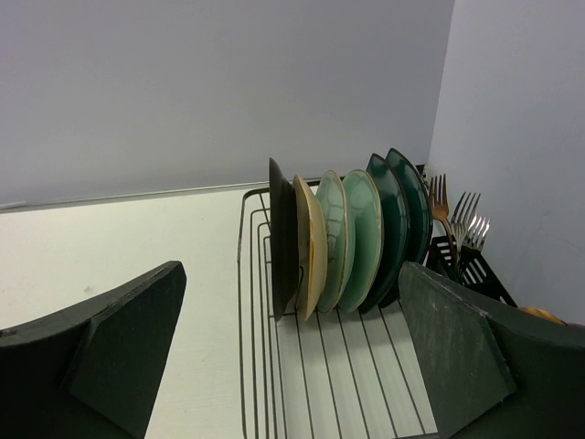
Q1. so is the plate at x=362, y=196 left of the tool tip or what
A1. nope

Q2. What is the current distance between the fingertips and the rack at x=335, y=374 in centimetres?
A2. ~36.8 cm

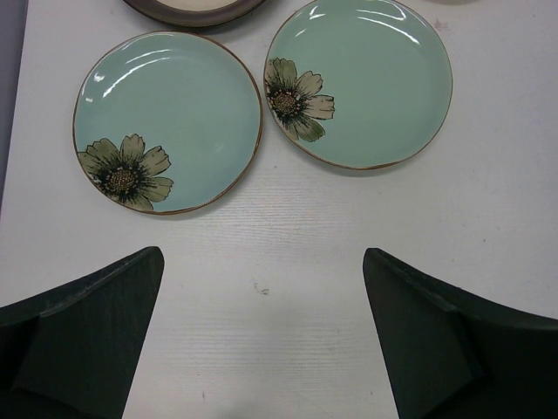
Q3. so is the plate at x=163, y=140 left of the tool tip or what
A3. yep

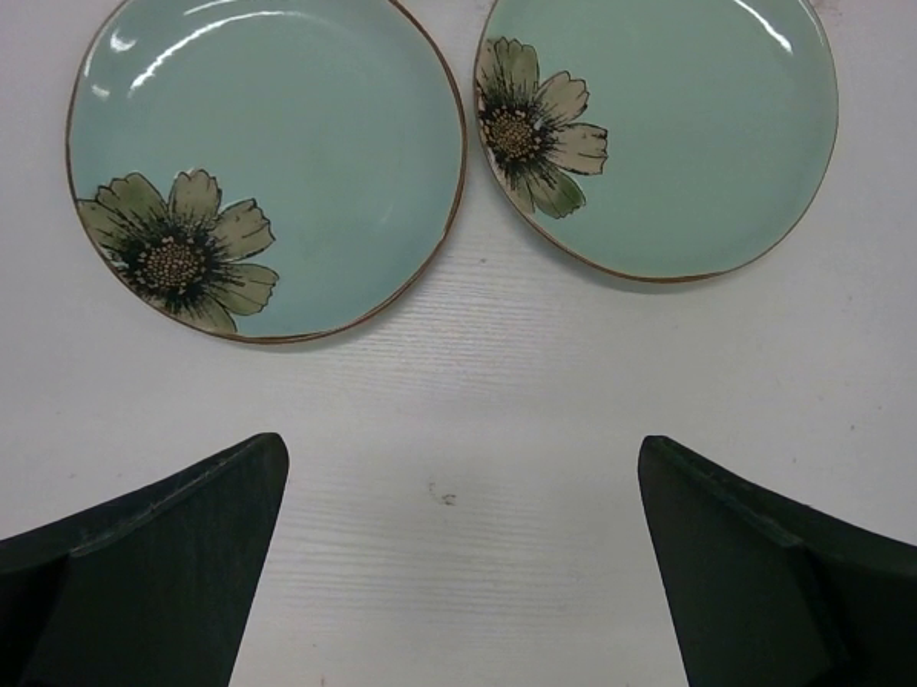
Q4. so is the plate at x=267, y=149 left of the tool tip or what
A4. yep

